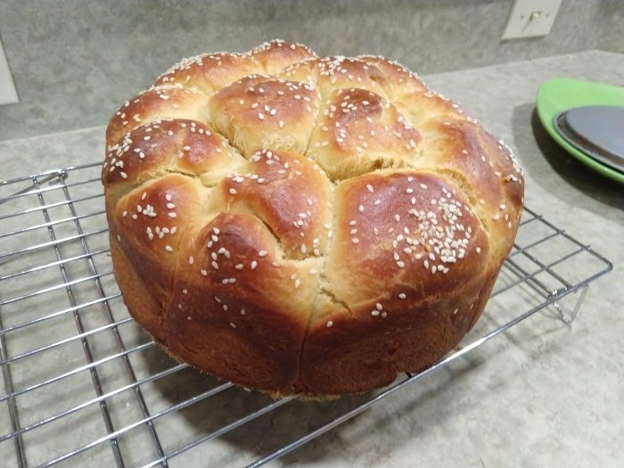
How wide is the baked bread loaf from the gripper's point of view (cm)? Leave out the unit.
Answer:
21.7
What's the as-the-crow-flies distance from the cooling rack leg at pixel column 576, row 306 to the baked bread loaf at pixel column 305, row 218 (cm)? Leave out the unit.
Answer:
23.2
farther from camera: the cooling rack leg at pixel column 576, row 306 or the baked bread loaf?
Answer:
cooling rack leg
